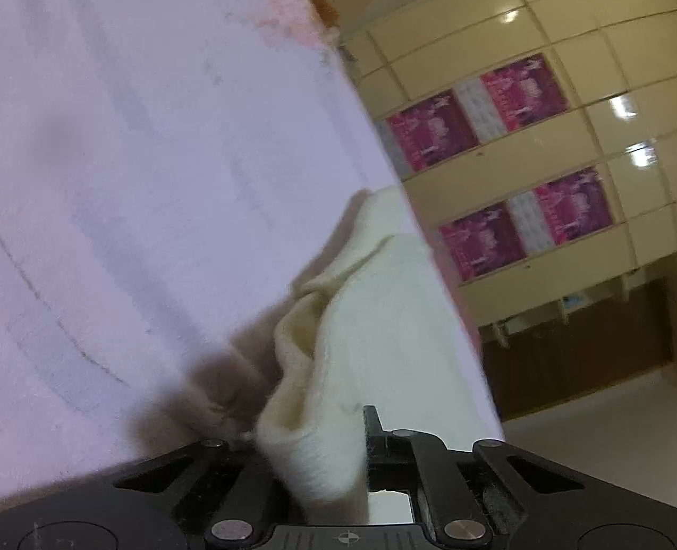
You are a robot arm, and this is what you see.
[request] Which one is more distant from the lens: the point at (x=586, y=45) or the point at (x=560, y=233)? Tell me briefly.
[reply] The point at (x=560, y=233) is the farther one.
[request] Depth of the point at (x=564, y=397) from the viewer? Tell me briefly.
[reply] Its depth is about 304 cm.
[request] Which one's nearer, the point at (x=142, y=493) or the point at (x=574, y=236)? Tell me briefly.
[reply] the point at (x=142, y=493)
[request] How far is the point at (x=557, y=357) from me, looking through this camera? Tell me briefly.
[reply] Estimated at 293 cm.
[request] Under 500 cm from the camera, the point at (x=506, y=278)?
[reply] Yep.
